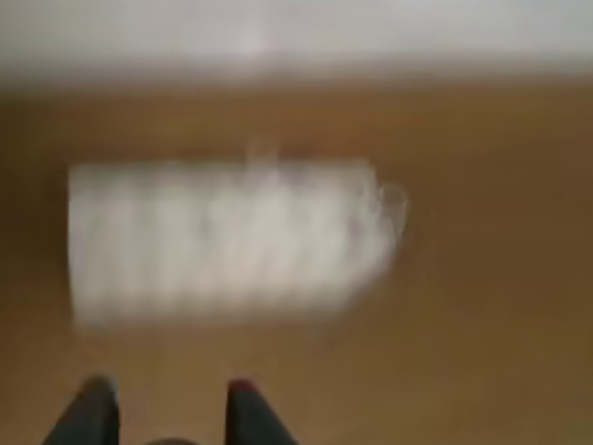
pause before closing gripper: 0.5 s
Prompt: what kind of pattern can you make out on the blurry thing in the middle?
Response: faint vertical stripes or ridges

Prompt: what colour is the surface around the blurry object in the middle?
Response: it's brown.

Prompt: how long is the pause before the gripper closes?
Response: the pause is 0.5 s.

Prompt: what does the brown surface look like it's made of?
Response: wood, by the look of it

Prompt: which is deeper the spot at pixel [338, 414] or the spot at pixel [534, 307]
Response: spot at pixel [534, 307]

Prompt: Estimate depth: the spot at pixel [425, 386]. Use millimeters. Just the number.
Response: 461

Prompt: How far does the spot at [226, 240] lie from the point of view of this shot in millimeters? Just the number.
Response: 366

